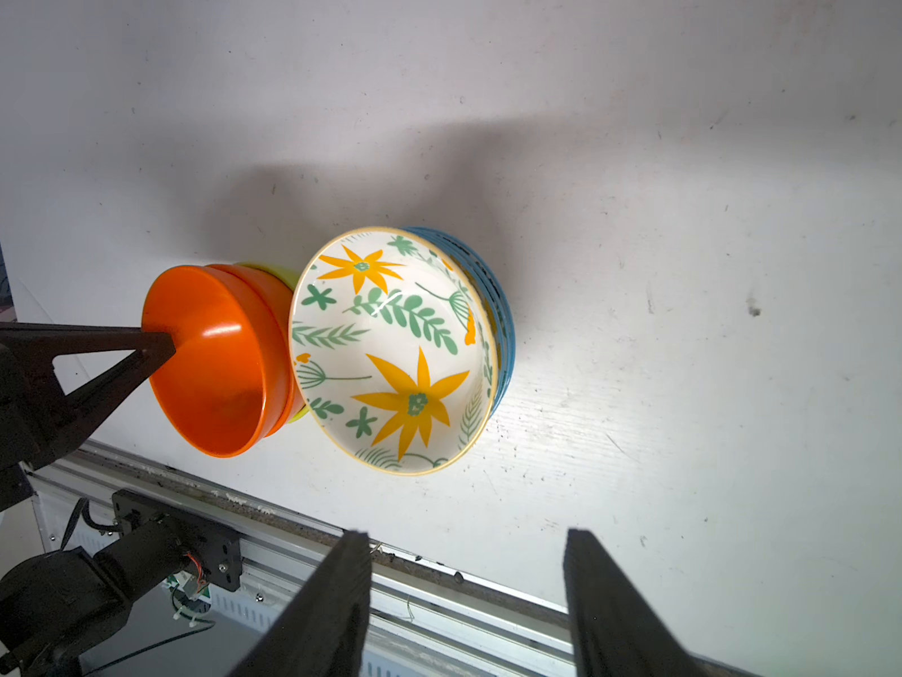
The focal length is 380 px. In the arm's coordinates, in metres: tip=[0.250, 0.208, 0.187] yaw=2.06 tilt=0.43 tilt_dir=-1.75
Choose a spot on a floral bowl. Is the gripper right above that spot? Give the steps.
Floral bowl: pixel (391, 337)
Going straight down, the gripper lands at: (555, 363)
Offset right in the picture ≈ -0.098 m
Offset up in the picture ≈ 0.020 m
Picture right, in the arm's axes = (cos(yaw), sin(yaw)) = (cos(2.06), sin(2.06)) = (-0.470, 0.883)
Picture up, in the arm's axes = (-sin(yaw), cos(yaw)) = (-0.883, -0.470)
Move = offset right × picture right + offset up × picture up = -0.098 × (-0.470, 0.883) + 0.020 × (-0.883, -0.470) = (0.028, -0.096) m
Target = tip + move = (0.250, 0.208) + (0.028, -0.096) = (0.278, 0.112) m
Length of the move = √(0.028² + (-0.096)²) = 0.100 m
Lined up (within 0.02 m)? 0.100 ≥ 0.02, so no
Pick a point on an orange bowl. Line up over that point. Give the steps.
Orange bowl: pixel (222, 388)
Going straight down, the gripper lands at: (555, 363)
Offset right in the picture ≈ -0.240 m
Offset up in the picture ≈ -0.026 m
Picture right, in the arm's axes = (cos(yaw), sin(yaw)) = (cos(2.06), sin(2.06)) = (-0.470, 0.883)
Picture up, in the arm's axes = (-sin(yaw), cos(yaw)) = (-0.883, -0.470)
Move = offset right × picture right + offset up × picture up = -0.240 × (-0.470, 0.883) + (-0.026) × (-0.883, -0.470) = (0.136, -0.200) m
Target = tip + move = (0.250, 0.208) + (0.136, -0.200) = (0.386, 0.008) m
Length of the move = √(0.136² + (-0.200)²) = 0.242 m
Lined up to begin with (within 0.02 m)? 0.242 ≥ 0.02, so no
